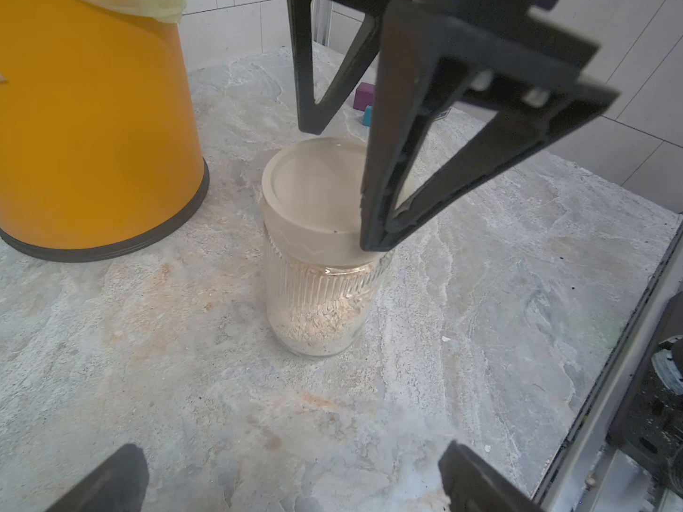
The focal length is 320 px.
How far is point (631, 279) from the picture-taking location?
0.379 meters

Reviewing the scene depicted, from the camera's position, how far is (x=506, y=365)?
284mm

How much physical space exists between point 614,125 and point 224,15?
0.663 metres

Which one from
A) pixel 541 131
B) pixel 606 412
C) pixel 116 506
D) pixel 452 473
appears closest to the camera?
pixel 116 506

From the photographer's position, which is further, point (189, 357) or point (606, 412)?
point (606, 412)

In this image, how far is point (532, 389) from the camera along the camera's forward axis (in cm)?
27.4

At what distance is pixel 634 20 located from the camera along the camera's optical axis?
47.3 centimetres

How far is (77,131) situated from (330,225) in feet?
0.682

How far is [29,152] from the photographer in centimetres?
20.0

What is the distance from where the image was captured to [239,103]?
507 millimetres

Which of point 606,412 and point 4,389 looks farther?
point 606,412

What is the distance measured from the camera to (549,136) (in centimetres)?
11.5

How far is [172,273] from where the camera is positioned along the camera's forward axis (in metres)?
0.281

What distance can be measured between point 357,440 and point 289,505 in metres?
0.059

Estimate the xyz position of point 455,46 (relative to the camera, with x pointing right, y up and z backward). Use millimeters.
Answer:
(26, 47, -83)

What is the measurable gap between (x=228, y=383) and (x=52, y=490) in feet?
0.395

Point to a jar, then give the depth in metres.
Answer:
(316,291), 0.182 metres

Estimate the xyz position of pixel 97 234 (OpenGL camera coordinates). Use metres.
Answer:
(-0.226, 0.019, -0.263)
